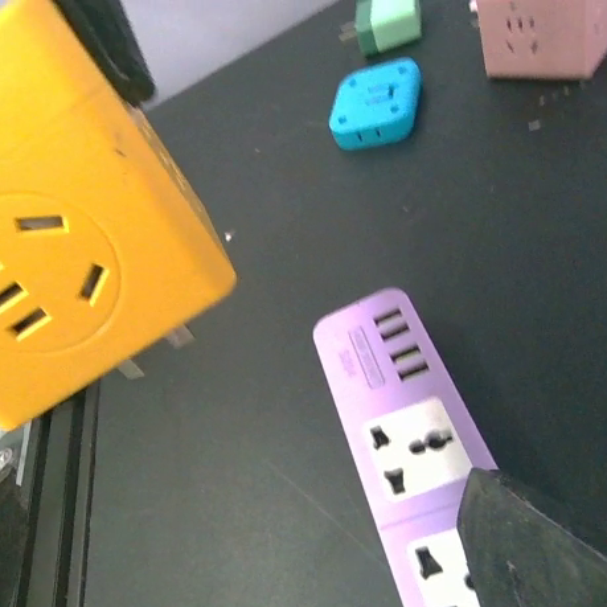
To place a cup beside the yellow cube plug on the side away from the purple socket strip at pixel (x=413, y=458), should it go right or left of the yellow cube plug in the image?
Left
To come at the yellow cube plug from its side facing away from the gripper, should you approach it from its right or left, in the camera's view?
Left
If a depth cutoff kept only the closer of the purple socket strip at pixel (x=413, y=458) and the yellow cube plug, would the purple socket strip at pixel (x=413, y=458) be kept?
No
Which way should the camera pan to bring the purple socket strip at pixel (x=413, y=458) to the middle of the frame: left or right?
Right
